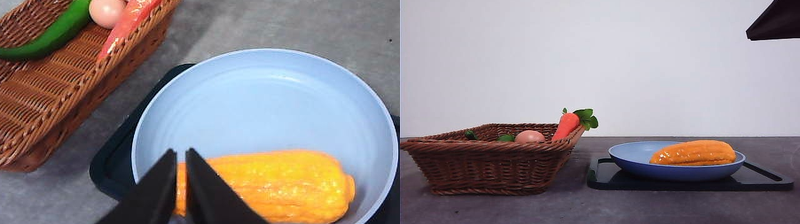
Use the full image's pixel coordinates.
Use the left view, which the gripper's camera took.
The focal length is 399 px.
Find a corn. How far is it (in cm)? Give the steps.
Position in the image: (276, 186)
Endpoints: (280, 150), (280, 222)
Size in pixels = 222 - 150 = 72 px
Real size ≈ 4.5 cm
Distance from the camera = focal length * real size / size in pixels = 399 * 4.5 / 72 = 24.9 cm
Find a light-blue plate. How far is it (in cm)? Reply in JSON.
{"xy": [261, 93], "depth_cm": 36.8}
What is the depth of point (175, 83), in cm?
36.9
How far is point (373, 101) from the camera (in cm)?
30.6
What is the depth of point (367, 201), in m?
0.26
